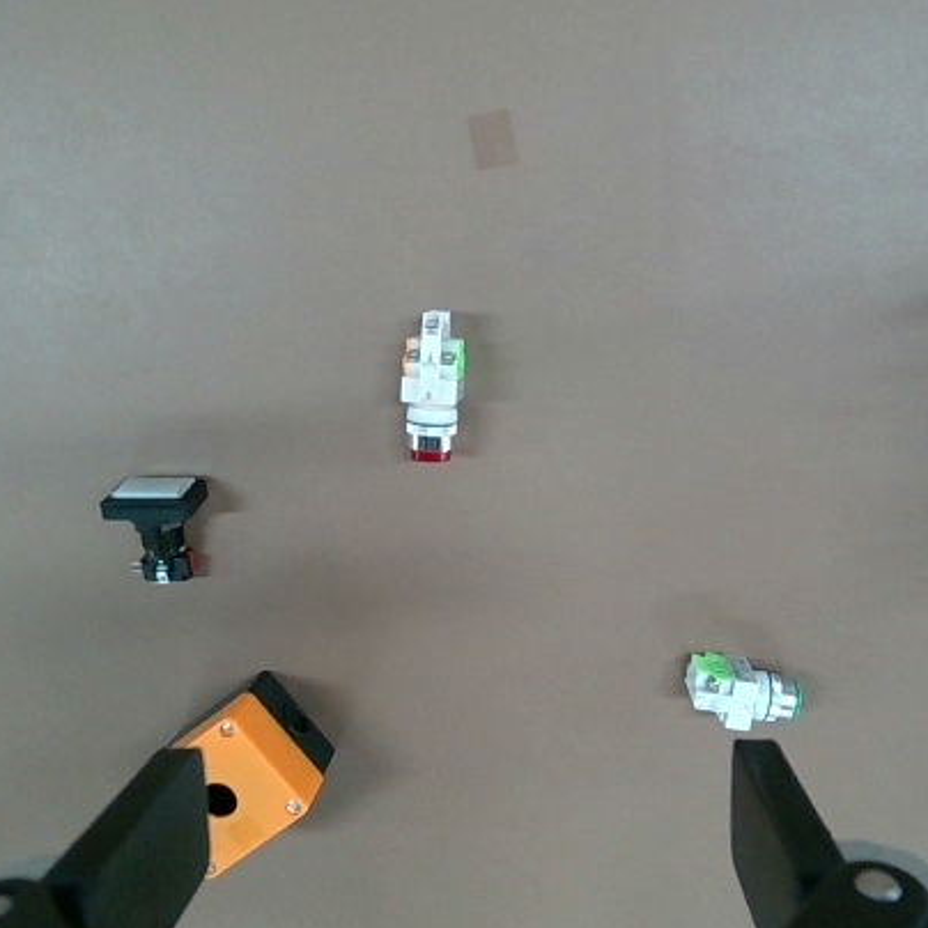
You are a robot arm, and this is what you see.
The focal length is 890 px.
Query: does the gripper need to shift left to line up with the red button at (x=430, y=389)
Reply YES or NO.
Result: YES
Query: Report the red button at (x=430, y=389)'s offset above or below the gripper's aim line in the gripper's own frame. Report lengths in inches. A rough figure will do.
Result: 2 up
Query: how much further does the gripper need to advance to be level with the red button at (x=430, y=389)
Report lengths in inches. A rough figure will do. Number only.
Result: 13
